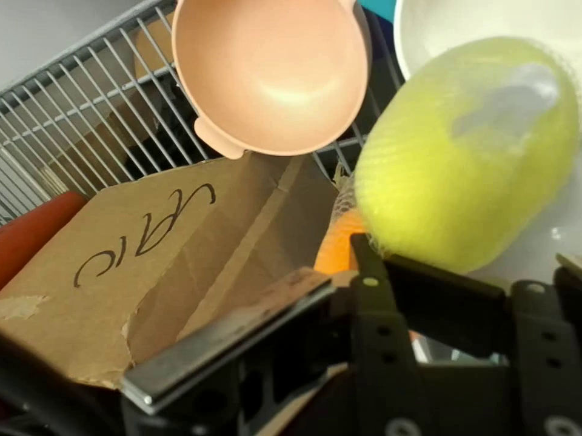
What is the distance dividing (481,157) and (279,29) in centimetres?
19.1

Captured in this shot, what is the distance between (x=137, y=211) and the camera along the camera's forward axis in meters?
0.375

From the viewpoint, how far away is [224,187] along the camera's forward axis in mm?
319

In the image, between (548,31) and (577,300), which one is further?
(548,31)

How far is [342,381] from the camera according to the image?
0.092 metres

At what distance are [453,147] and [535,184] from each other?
0.028m

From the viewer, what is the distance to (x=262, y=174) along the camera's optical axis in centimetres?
31.4

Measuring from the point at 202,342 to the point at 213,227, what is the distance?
17.8 centimetres

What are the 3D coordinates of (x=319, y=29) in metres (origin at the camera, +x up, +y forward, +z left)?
(0.114, 0.268, -0.017)

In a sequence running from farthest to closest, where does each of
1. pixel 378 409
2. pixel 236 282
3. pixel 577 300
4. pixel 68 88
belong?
pixel 68 88, pixel 236 282, pixel 577 300, pixel 378 409

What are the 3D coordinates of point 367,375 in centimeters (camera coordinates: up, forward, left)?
(-2.9, 8.2, -1.4)

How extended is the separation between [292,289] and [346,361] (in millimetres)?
27

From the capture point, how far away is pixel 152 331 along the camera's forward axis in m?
0.231

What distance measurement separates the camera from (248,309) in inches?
4.45

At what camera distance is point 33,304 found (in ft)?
1.074

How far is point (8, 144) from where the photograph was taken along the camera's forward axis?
63.0 cm

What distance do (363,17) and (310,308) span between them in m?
0.171

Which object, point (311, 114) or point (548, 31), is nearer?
point (548, 31)

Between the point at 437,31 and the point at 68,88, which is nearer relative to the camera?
the point at 437,31

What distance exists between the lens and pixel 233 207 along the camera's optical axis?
0.945ft

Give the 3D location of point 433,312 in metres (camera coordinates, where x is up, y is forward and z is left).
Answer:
(-0.023, 0.108, -0.035)

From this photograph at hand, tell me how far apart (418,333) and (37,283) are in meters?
0.327

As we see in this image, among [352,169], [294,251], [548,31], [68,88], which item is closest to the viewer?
[548,31]
